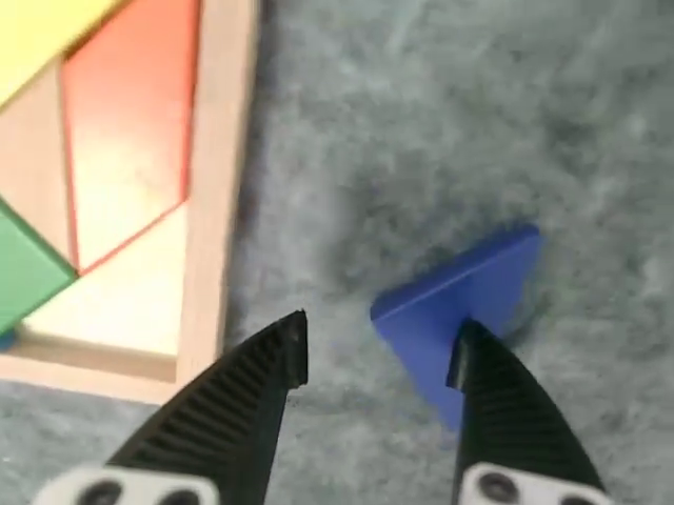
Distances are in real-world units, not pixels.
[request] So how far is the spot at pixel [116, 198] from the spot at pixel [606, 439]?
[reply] 152 mm
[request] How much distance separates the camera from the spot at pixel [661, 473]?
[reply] 149 mm
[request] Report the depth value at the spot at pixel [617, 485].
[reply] 152 mm
